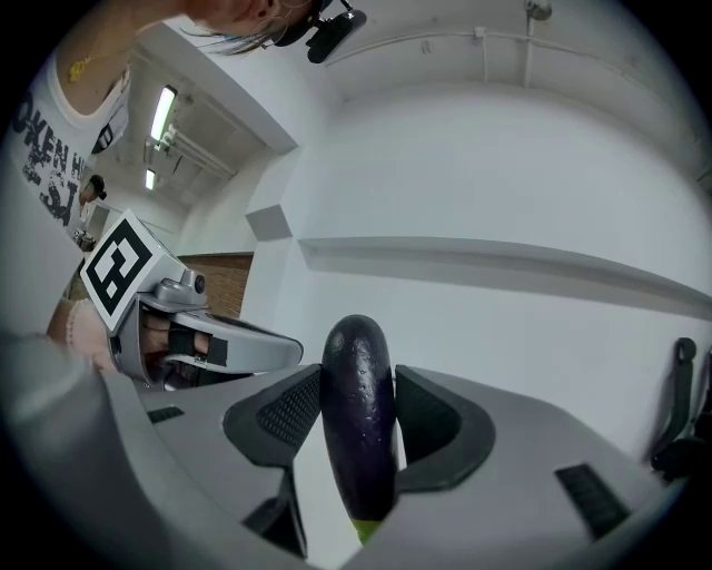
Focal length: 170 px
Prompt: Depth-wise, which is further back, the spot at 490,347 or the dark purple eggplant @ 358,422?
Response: spot at 490,347

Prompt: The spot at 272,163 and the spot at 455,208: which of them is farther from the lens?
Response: spot at 272,163

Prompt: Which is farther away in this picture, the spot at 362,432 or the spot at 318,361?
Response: spot at 318,361

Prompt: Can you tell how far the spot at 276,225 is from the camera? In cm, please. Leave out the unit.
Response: 97.0

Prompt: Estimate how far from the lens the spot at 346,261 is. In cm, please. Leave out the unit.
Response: 99.3

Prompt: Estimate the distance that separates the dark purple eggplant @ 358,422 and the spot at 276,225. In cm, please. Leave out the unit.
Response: 112.7

